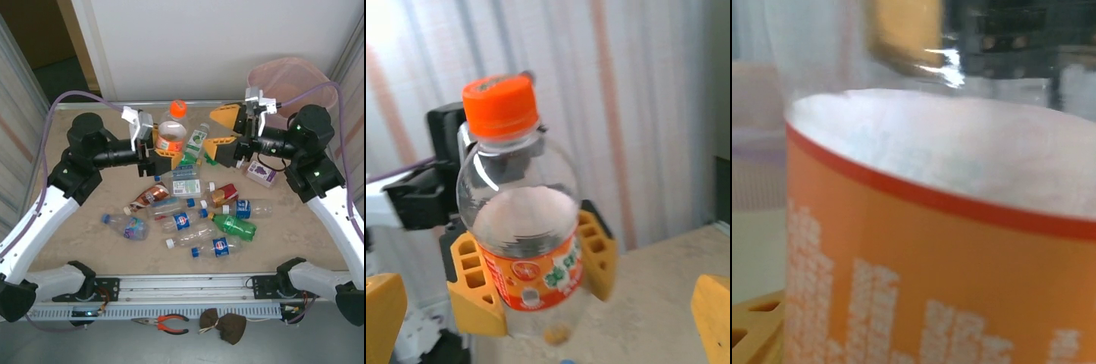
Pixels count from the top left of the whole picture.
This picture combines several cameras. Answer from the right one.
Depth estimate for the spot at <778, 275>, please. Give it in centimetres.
55.2 cm.
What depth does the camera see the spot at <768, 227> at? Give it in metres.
0.493 m.
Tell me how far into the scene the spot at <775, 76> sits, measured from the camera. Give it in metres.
0.633 m.
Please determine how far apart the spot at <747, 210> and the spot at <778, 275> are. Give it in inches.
5.0 in.
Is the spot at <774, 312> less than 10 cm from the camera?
Yes.
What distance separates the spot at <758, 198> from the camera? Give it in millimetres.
463 mm.
